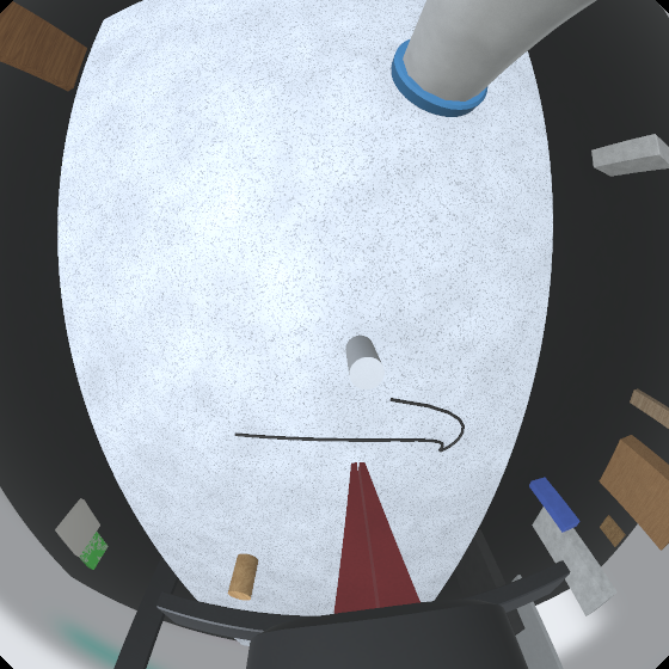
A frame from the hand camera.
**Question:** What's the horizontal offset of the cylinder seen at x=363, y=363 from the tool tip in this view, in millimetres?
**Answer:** Around 12 mm right.

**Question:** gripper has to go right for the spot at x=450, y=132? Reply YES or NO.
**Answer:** YES.

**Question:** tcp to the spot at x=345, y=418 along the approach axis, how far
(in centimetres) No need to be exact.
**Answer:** It's 15 cm.

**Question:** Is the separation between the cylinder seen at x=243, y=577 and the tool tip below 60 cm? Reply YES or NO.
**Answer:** YES.

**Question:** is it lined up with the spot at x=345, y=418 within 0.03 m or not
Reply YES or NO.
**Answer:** NO.

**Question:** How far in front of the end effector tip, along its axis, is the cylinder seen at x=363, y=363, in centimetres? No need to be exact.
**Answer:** 9 cm from the fingertips.

